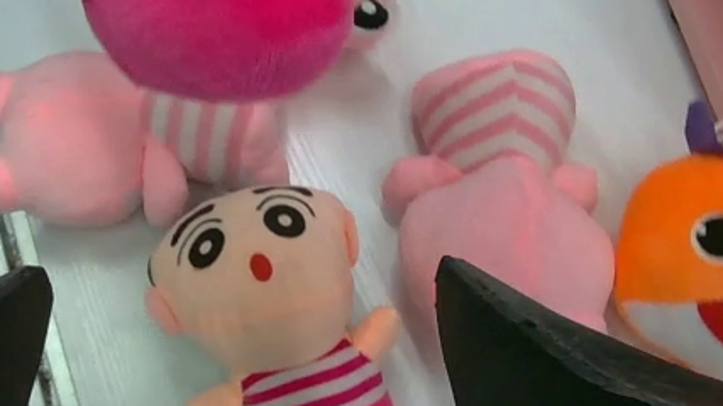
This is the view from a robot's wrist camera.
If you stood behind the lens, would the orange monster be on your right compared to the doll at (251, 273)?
yes
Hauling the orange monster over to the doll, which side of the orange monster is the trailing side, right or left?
right
